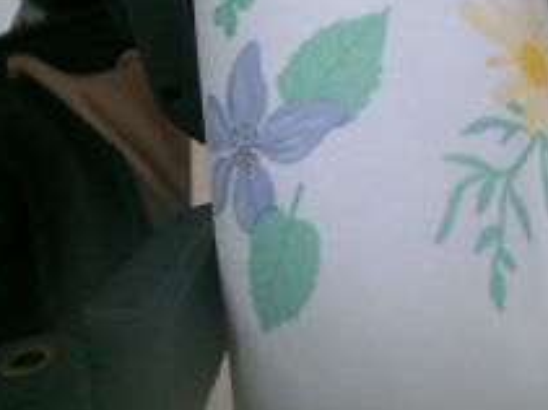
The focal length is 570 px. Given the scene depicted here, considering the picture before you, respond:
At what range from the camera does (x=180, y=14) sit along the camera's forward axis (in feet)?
0.287

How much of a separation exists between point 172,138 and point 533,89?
25.3 centimetres

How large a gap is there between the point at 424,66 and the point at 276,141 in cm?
1.7

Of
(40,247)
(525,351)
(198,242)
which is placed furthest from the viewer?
(40,247)

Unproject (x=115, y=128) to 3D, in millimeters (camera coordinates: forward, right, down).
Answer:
(299, -77, -38)

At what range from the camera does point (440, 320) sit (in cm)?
5.2

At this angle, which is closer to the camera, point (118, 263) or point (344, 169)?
point (344, 169)

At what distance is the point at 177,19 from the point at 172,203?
0.203 metres

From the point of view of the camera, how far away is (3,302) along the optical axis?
0.243 metres

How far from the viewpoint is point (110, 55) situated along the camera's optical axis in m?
0.388

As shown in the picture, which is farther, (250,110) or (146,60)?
(146,60)

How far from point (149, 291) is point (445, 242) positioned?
33mm

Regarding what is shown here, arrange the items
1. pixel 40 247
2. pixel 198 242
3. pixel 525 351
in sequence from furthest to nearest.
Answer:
pixel 40 247 > pixel 198 242 > pixel 525 351

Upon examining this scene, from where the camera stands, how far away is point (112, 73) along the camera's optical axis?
12.49 inches

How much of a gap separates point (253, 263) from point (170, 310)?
10mm

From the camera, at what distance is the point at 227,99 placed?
6.7 centimetres

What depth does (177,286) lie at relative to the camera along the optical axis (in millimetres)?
67

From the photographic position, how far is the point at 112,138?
0.296 metres

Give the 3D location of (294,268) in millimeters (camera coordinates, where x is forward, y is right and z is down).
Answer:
(59, 2, 7)

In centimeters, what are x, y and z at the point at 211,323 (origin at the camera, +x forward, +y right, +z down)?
(7.5, -0.8, 1.5)

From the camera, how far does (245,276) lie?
64mm
